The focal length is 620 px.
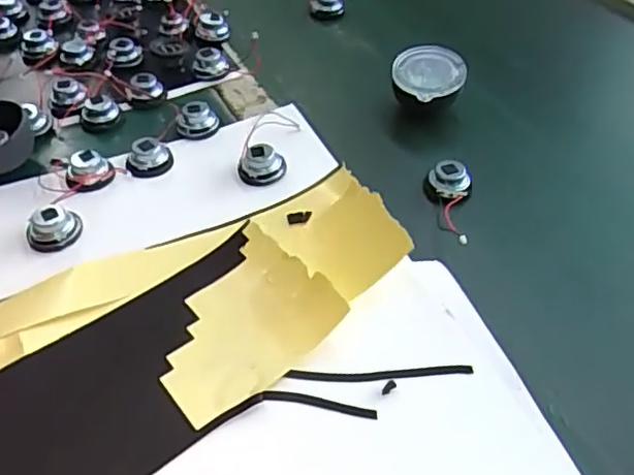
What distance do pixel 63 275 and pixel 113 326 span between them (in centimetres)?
5.5

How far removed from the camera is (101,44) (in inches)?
24.15

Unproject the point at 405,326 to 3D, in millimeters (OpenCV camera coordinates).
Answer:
(53, 53, 368)

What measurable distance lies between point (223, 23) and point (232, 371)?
40.3 centimetres

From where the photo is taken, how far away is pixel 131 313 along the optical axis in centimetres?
38.7

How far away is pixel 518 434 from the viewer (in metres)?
0.326

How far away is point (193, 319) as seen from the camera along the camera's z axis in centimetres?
37.9

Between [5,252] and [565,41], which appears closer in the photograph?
[5,252]

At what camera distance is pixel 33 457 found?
319mm

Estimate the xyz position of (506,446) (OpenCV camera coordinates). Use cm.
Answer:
(9.9, 10.9, 32.4)

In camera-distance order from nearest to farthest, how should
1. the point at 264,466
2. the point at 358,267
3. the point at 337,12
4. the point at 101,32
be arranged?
the point at 264,466 < the point at 358,267 < the point at 101,32 < the point at 337,12

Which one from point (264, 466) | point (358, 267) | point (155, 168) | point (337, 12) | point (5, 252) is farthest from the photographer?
point (337, 12)

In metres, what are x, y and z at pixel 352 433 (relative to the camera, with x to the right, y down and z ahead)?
(0.019, 0.105, 0.332)

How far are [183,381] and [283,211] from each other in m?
0.148

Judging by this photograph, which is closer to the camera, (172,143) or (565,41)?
(172,143)

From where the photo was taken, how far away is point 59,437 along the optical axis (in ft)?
1.071

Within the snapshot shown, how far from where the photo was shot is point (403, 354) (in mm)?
359

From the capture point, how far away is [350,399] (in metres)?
0.344

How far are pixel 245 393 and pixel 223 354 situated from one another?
0.031 meters

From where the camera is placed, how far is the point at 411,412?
0.339 meters

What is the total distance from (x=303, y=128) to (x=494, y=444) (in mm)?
297

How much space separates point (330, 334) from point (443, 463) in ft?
0.302

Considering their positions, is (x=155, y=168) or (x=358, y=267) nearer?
(x=358, y=267)
